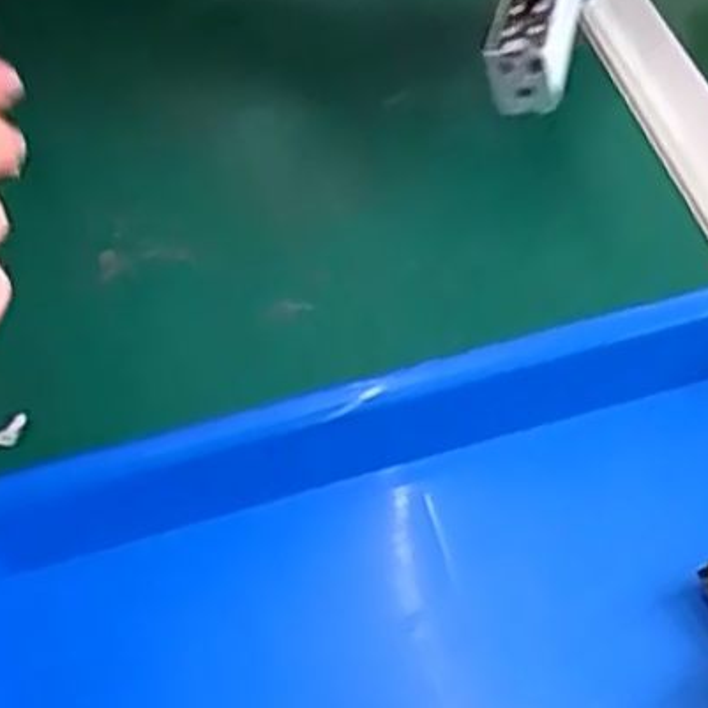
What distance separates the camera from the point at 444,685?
38.2 cm

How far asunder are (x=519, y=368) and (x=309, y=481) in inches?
3.19

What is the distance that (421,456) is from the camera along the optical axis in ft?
1.423

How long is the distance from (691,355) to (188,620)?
0.631 ft

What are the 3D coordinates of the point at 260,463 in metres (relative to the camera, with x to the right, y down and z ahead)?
(-0.030, 0.036, 0.425)

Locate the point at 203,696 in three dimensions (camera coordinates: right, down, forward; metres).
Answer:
(-0.044, 0.103, 0.395)

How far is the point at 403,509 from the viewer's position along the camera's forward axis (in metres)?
0.422

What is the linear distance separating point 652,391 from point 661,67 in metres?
0.312

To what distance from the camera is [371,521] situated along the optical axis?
0.421 metres

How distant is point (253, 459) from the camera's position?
0.423 meters

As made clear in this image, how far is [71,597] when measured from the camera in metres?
0.421

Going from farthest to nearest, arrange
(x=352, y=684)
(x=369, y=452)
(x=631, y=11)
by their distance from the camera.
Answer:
(x=631, y=11), (x=369, y=452), (x=352, y=684)

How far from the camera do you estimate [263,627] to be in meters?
0.404

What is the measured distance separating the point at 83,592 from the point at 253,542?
0.181 feet

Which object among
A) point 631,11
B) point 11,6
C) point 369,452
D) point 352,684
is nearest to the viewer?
point 352,684

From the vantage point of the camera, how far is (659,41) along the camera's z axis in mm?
670

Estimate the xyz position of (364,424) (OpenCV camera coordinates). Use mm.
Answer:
(4, 23, 426)

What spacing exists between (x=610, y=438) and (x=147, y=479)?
159 millimetres

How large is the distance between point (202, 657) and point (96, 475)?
6.7 cm

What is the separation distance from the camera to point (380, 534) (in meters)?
0.417

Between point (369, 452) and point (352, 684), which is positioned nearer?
point (352, 684)

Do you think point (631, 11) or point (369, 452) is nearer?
point (369, 452)

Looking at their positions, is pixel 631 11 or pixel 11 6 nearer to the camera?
pixel 631 11
